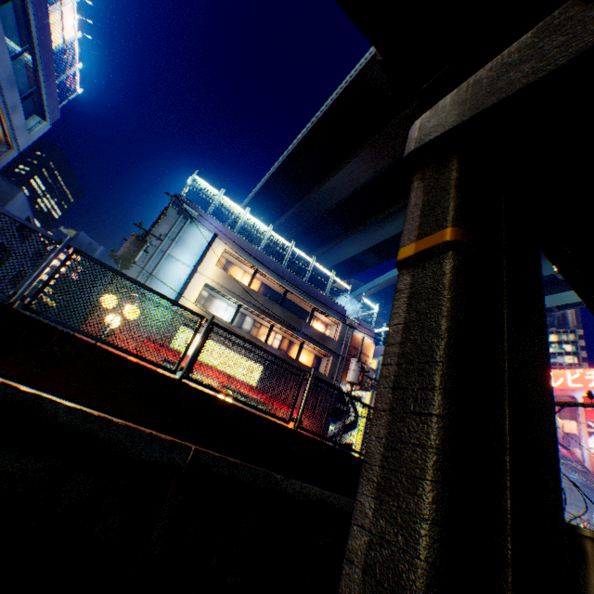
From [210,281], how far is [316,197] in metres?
17.0

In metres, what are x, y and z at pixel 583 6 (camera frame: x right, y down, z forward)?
(4.84, -4.91, 5.02)

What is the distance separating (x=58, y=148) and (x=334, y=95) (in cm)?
8028

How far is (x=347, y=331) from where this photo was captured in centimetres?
2450

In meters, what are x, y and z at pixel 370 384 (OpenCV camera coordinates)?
(4.77, 5.68, 19.22)

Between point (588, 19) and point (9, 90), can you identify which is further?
point (9, 90)

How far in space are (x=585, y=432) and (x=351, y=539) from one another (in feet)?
240

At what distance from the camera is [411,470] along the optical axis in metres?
3.95

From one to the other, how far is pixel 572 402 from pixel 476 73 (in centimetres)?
776

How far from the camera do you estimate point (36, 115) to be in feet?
64.8

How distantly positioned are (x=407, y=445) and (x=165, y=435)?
3358mm

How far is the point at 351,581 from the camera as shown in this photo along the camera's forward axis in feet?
12.6

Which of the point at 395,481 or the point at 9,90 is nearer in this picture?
the point at 395,481

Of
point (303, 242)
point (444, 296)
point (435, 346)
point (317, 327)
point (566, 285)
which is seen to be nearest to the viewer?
point (435, 346)

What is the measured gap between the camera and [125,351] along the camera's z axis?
15.8ft

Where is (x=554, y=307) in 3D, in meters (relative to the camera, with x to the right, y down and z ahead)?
(29.59, 1.23, 34.12)

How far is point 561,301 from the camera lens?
3095 cm

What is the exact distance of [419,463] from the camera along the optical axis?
3.91 metres

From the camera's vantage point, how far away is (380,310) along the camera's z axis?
151 ft

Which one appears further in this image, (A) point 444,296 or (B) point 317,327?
(B) point 317,327

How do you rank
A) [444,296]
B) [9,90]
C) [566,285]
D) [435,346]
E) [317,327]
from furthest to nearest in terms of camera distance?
[566,285] → [317,327] → [9,90] → [444,296] → [435,346]

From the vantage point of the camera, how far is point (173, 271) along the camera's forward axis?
18.2m

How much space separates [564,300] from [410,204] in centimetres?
3444
